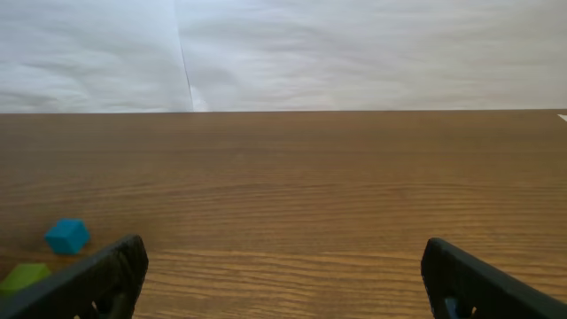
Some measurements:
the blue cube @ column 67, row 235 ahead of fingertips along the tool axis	0.158 metres
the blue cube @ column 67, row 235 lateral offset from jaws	0.234 metres left
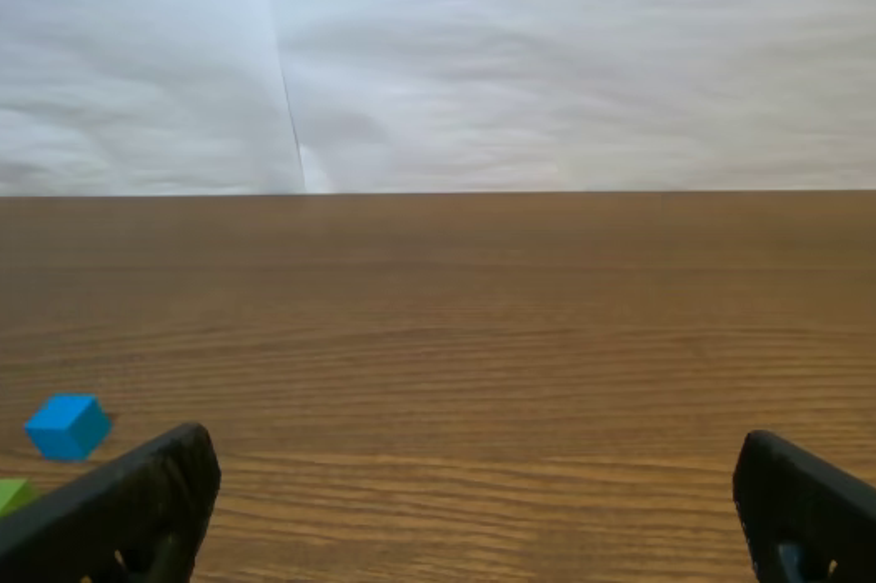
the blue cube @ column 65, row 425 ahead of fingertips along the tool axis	0.158 metres
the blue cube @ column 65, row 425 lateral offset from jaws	0.236 metres left
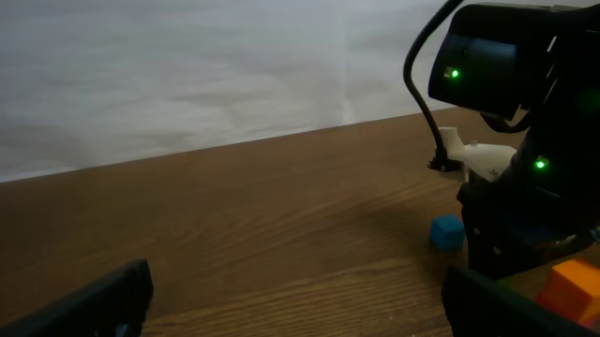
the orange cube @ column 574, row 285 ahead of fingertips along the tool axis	0.101 metres
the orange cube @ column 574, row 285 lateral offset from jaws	0.199 metres right
